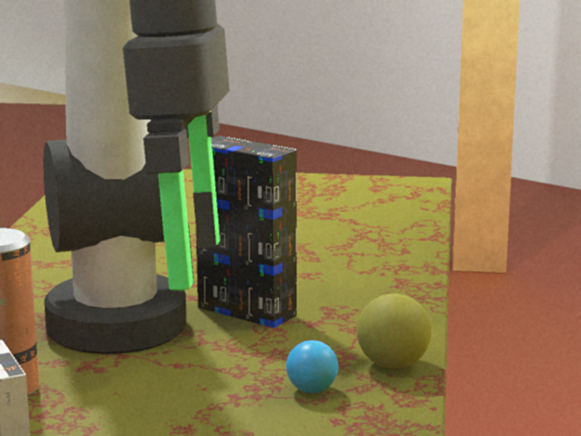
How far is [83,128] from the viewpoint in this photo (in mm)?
1105

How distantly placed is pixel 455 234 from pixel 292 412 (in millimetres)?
2526

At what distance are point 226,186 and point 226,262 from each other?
7.5 cm

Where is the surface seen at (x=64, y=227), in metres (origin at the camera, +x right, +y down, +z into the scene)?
(-0.193, 0.008, 1.120)

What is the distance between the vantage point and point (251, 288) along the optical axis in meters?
1.213

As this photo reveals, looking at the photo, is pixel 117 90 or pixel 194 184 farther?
pixel 117 90

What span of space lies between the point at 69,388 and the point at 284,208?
255mm

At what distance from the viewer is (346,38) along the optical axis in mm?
4770

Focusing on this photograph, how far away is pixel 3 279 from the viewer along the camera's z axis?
1.024 meters

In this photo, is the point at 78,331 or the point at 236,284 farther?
the point at 236,284

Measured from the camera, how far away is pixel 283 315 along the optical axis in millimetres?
1219

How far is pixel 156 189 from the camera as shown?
1135mm

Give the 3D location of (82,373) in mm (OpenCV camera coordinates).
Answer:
(-178, 133, 1113)

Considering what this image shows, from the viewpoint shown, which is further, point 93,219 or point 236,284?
point 236,284

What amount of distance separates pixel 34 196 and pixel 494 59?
1.657 m

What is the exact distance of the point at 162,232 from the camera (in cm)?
115.8

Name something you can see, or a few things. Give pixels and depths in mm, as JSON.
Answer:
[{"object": "box", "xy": [251, 234], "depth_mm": 1197}]

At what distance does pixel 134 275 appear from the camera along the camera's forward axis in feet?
3.818
